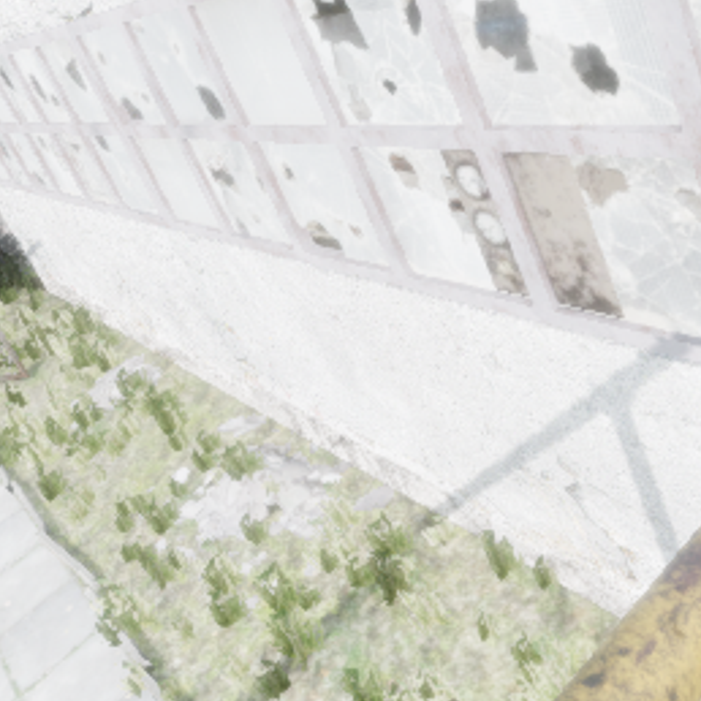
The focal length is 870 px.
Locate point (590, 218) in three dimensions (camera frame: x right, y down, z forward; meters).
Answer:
(1.21, -0.70, 4.57)

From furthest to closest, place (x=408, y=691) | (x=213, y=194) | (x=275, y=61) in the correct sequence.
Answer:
(x=275, y=61), (x=213, y=194), (x=408, y=691)

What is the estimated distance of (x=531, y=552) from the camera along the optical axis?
7.46m

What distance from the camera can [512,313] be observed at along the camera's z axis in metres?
5.55

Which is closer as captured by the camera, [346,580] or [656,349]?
[656,349]

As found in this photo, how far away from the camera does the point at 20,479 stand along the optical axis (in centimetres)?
1189

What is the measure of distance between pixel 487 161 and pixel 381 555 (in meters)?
4.00

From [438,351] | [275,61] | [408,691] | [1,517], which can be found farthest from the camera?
[275,61]

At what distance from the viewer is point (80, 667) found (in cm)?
862

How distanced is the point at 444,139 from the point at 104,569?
22.0 feet

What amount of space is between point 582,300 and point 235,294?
476 centimetres

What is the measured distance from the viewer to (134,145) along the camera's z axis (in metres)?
8.81

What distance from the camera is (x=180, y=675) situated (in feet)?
26.5

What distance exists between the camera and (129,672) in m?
8.34

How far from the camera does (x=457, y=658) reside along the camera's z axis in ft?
23.6

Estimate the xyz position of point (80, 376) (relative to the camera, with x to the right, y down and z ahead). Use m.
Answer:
(-4.17, 0.35, 13.18)

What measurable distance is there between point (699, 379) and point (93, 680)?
6.28 m

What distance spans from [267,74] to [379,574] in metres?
10.9

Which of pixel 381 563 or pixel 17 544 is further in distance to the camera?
pixel 17 544

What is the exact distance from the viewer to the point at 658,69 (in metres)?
9.72

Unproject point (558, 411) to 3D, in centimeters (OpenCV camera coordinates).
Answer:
(127, 33, 581)

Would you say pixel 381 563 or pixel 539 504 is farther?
pixel 381 563

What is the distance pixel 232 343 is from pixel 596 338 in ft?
19.0
